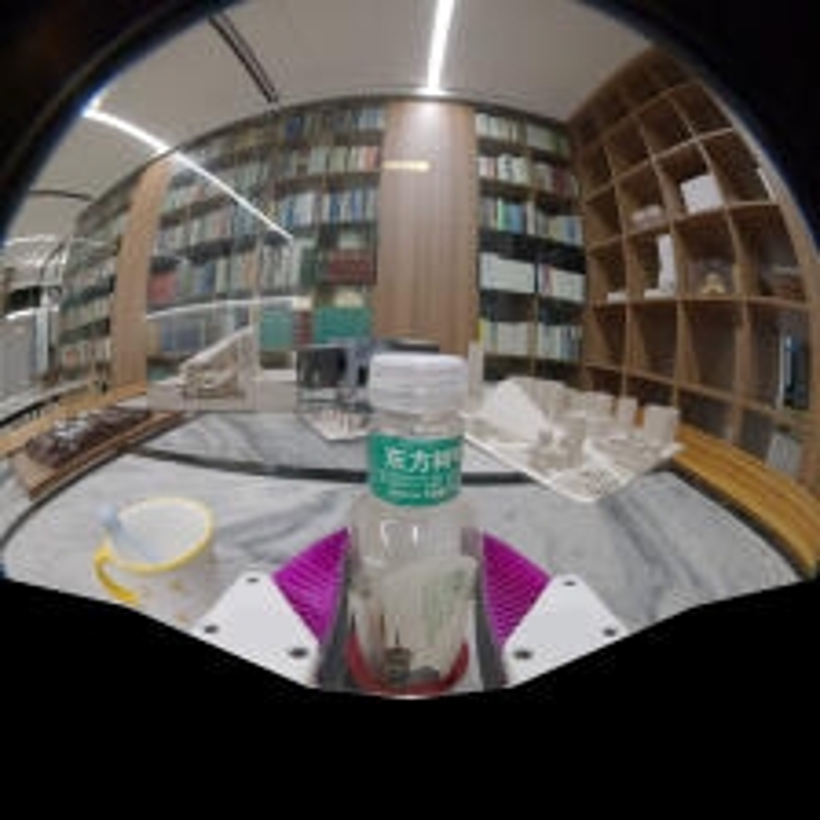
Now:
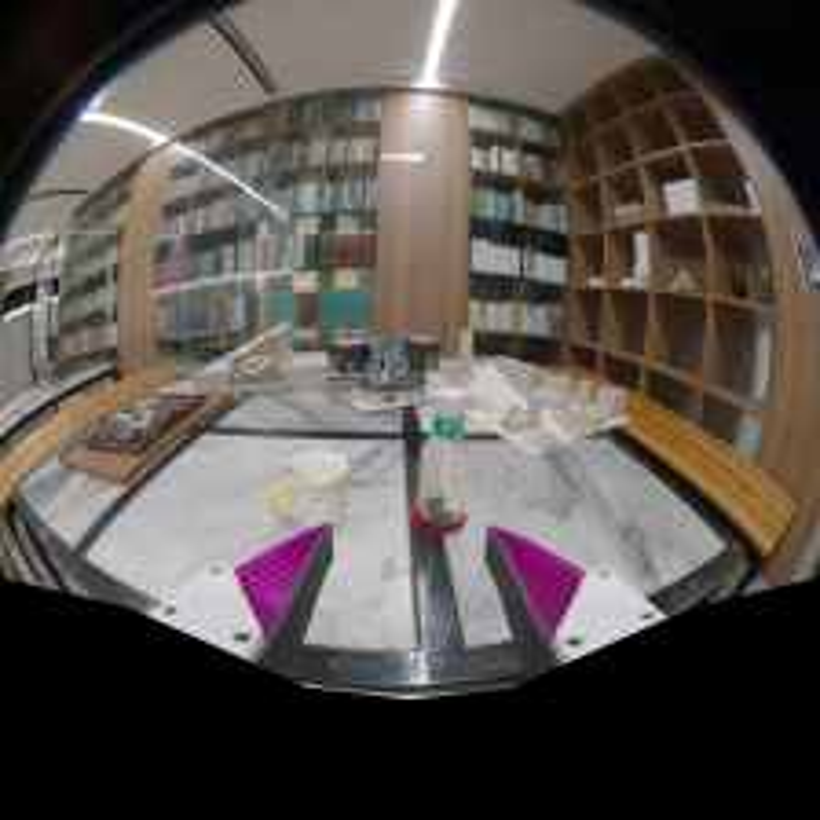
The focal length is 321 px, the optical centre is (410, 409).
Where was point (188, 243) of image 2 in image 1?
[182, 255]
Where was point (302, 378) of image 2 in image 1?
[265, 396]
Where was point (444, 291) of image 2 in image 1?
[452, 309]
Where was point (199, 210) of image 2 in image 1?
[195, 221]
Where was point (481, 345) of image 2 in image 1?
[492, 373]
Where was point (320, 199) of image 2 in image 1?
[318, 210]
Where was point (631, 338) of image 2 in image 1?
[657, 358]
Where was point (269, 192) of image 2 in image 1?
[265, 203]
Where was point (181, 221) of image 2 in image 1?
[177, 232]
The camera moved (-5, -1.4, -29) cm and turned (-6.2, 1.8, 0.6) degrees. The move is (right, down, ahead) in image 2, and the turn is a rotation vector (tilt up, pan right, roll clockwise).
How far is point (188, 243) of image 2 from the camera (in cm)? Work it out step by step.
Match in image 1: (182, 255)
Lens distortion: too large to triangulate
Depth ≈ 212.7 cm
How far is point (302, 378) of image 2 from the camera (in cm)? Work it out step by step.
Match in image 1: (265, 396)
Lens distortion: too large to triangulate
Depth ≈ 114.1 cm
